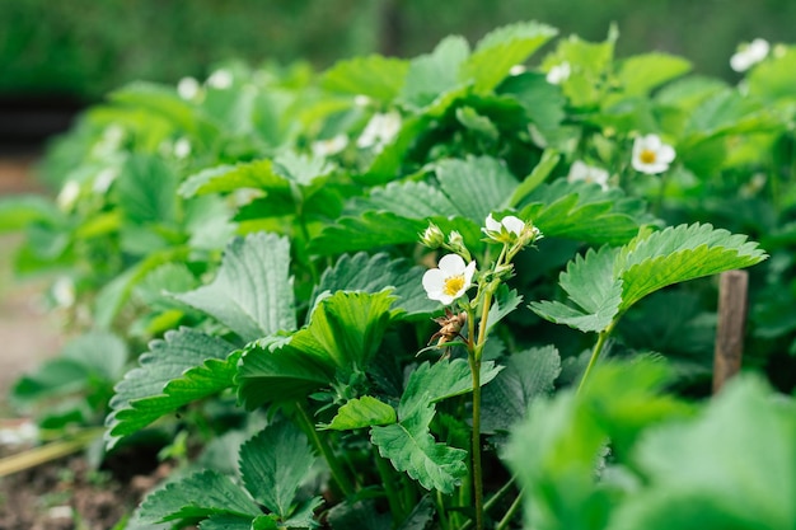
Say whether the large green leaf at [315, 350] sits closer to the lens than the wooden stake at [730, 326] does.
yes

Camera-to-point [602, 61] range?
Roughly 105.9 cm from the viewpoint.

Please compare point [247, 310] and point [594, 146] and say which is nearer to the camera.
Point [247, 310] is in front.

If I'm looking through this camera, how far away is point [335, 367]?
Point [335, 367] sits about 79.0 cm away.

